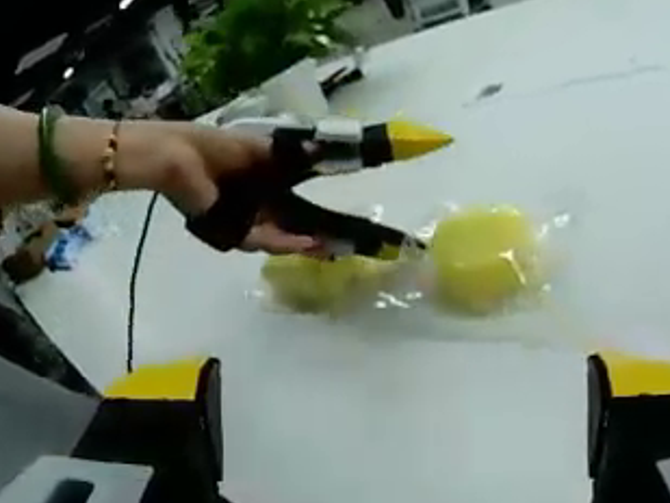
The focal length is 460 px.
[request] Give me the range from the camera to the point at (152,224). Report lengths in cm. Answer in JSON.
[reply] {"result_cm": 95}
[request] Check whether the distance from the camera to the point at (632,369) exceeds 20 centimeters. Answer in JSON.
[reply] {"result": false}
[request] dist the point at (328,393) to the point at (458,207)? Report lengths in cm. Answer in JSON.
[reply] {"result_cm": 22}
